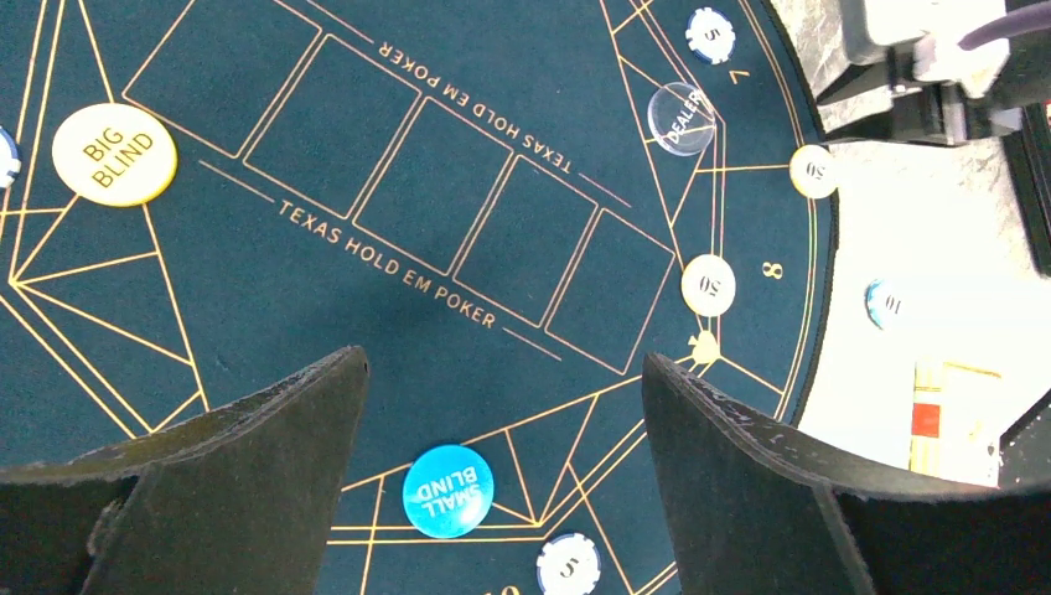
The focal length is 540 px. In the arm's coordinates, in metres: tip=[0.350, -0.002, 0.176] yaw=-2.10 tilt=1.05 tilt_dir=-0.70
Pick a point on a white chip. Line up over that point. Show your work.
White chip: pixel (567, 560)
Going straight down, the gripper lands at: (433, 368)
Gap right in the picture: about 0.082 m
Gap up in the picture: about -0.111 m
Picture right, in the arm's axes = (cos(yaw), sin(yaw)) = (cos(-2.10), sin(-2.10)) = (-0.505, -0.863)
Picture up, in the arm's axes = (-sin(yaw), cos(yaw)) = (0.863, -0.505)
Move = gap right * picture right + gap up * picture up = 0.082 * (-0.505, -0.863) + (-0.111) * (0.863, -0.505) = (-0.137, -0.015) m
Target = tip + move = (0.350, -0.002) + (-0.137, -0.015) = (0.213, -0.017) m
Length of the move = sqrt((-0.137)^2 + (-0.015)^2) = 0.138 m
Lined up to begin with (within 0.02 m)? 0.138 >= 0.02, so no
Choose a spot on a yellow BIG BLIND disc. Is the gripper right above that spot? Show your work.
Yellow BIG BLIND disc: pixel (114, 155)
Going straight down, the gripper lands at: (433, 368)
Gap right in the picture: about -0.160 m
Gap up in the picture: about 0.100 m
Picture right, in the arm's axes = (cos(yaw), sin(yaw)) = (cos(-2.10), sin(-2.10)) = (-0.505, -0.863)
Picture up, in the arm's axes = (-sin(yaw), cos(yaw)) = (0.863, -0.505)
Move = gap right * picture right + gap up * picture up = -0.160 * (-0.505, -0.863) + 0.100 * (0.863, -0.505) = (0.167, 0.088) m
Target = tip + move = (0.350, -0.002) + (0.167, 0.088) = (0.517, 0.086) m
Length of the move = sqrt(0.167^2 + 0.088^2) = 0.189 m
Lined up (within 0.02 m)? 0.189 >= 0.02, so no
